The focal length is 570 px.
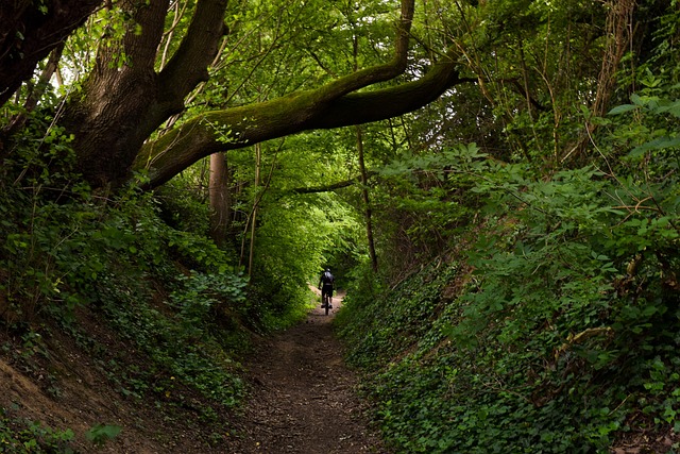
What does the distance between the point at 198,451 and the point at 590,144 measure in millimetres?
6297

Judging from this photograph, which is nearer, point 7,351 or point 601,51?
point 7,351

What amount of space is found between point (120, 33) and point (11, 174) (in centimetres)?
254

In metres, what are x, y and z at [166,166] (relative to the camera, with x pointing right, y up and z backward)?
(-2.54, 0.89, -8.41)

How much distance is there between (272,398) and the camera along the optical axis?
367 inches

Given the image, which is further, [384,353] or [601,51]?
[384,353]

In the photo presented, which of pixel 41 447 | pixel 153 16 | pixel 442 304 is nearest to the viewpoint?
pixel 41 447

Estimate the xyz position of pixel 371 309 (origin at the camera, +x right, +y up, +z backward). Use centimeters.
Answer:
(85, -225, -1562)

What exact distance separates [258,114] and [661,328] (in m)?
6.20

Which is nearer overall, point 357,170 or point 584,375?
point 584,375

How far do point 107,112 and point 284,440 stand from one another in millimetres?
4572

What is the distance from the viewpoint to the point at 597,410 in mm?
4570

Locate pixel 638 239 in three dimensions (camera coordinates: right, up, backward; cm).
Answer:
(184, -8, -355)

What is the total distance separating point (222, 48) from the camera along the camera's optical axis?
10430 mm

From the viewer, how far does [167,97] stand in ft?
24.5

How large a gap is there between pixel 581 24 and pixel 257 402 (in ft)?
24.6

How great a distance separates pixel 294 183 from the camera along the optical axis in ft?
55.7

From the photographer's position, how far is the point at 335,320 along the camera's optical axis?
20344mm

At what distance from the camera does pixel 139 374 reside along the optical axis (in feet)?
22.7

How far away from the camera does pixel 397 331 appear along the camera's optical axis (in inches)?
461

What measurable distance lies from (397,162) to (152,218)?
401cm

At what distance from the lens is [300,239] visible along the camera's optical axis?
19.4 meters

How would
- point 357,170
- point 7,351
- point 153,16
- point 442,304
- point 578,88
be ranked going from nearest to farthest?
1. point 7,351
2. point 153,16
3. point 578,88
4. point 442,304
5. point 357,170
